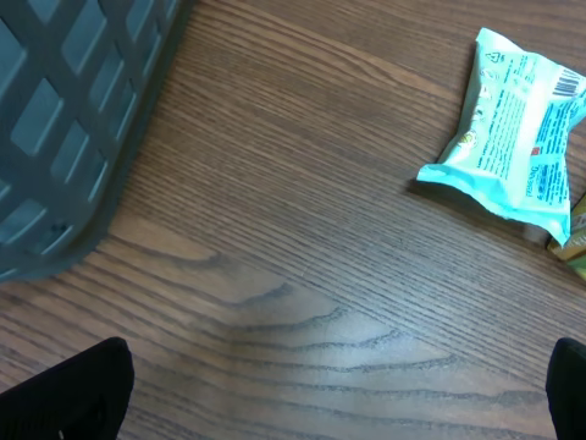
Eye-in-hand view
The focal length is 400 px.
<question>Is it the large grey plastic basket at x=56, y=62 or the teal packet at x=531, y=98 that's closer to the gripper fingers?</question>
<answer>large grey plastic basket</answer>
<question>how far do the fingers have to go forward to get to the barcode at x=567, y=86
In meters, please. Number only.</question>
<answer>0.180</answer>
<question>What lateral offset separates the barcode at x=567, y=86 from the gripper's fingertips, in meters? Number only. Count right as positive.</question>
<answer>0.142</answer>
<question>Give the vertical distance between the gripper's pointing direction and the barcode at x=567, y=86 in the hand-mounted camera view. In meters, please. Number only. Use signs: + is down.</question>
<answer>-0.041</answer>
